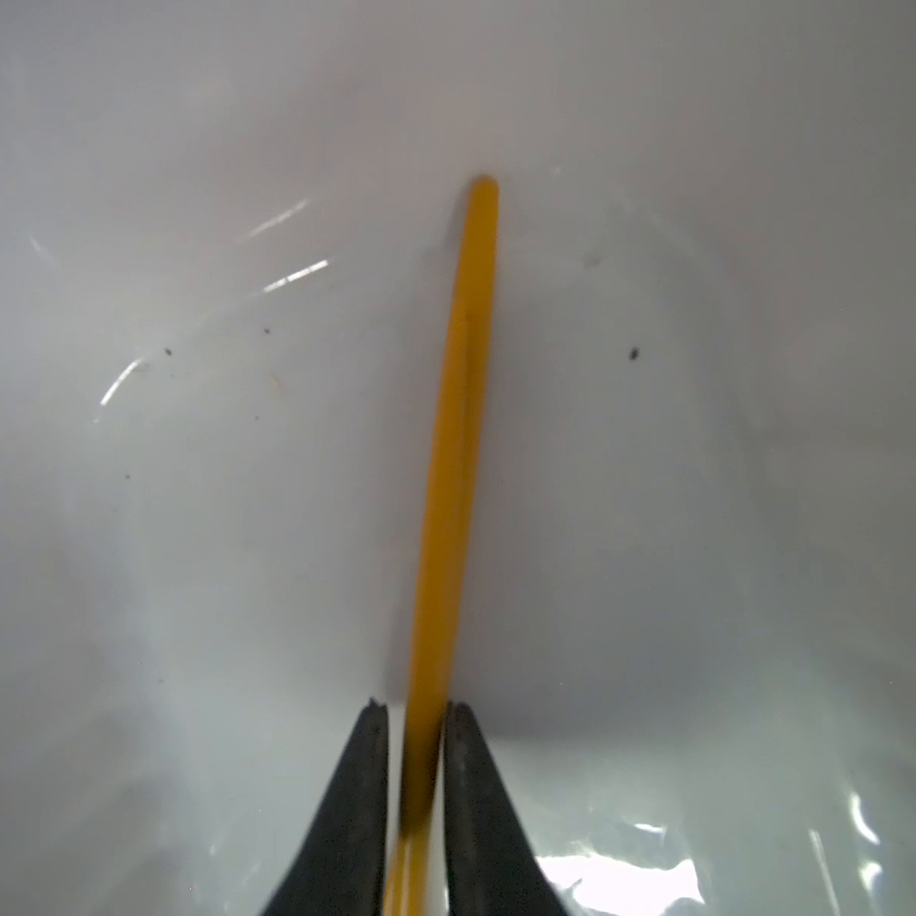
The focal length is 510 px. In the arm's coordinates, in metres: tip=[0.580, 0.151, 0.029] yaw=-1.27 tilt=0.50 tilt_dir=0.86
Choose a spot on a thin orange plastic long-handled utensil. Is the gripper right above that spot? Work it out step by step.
Thin orange plastic long-handled utensil: pixel (455, 445)
Spot straight below the gripper: (409, 734)
Error right in the image ≈ 0.008 m
Error up in the image ≈ 0.050 m
Image right, in the arm's axes = (cos(yaw), sin(yaw)) = (cos(-1.27), sin(-1.27)) = (0.296, -0.955)
Image up, in the arm's axes = (-sin(yaw), cos(yaw)) = (0.955, 0.296)
Move = error right · image right + error up · image up = 0.008 · (0.296, -0.955) + 0.050 · (0.955, 0.296) = (0.050, 0.007) m
Goal = tip + move = (0.580, 0.151) + (0.050, 0.007) = (0.630, 0.158) m
Distance to move = √(0.050² + 0.007²) = 0.050 m
Lined up (within 0.02 m)? 0.050 ≥ 0.02, so no
